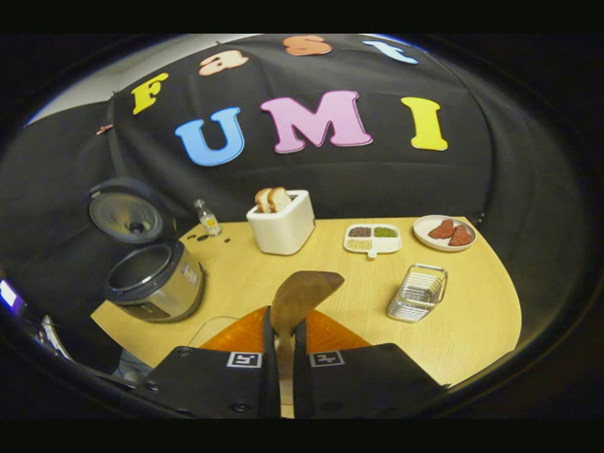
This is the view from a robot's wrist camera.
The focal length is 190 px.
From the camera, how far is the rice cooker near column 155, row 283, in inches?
Estimated at 10.5 inches.

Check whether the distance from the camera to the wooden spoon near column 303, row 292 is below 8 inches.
Yes

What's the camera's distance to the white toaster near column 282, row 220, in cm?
Depth: 47.4 centimeters.

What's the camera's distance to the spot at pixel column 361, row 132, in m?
Somewhere near 0.564 meters.

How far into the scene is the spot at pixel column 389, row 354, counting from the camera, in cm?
Around 6.0 centimeters.

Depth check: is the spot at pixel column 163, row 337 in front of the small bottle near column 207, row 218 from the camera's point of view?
Yes

